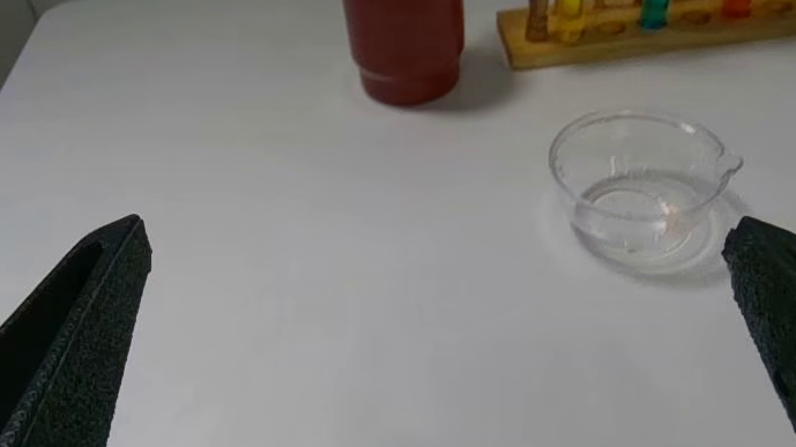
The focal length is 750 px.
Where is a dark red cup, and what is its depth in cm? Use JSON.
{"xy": [402, 14], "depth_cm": 45.0}
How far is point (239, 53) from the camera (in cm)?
58.3
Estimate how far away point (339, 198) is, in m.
0.444
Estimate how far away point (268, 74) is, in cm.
55.5
